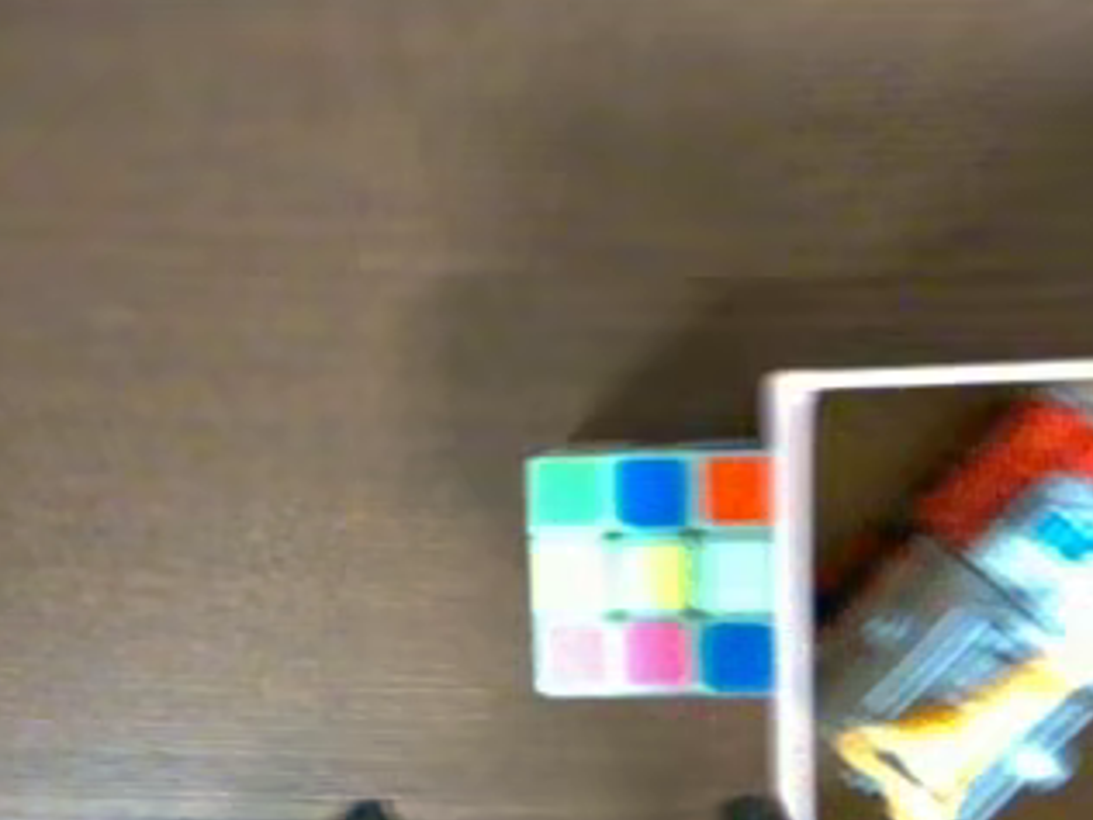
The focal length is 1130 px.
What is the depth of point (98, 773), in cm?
33.9
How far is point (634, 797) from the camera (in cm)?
31.8
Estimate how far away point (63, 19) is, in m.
0.322
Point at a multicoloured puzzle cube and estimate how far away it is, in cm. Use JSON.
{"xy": [648, 513], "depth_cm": 25.2}
